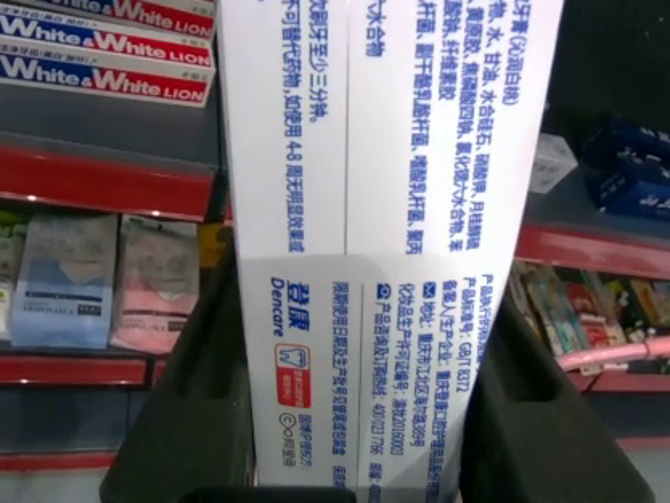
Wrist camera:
Q1. Determine whether the spot at (58, 76) or the spot at (286, 192) is closer to the camera.
A1. The spot at (286, 192).

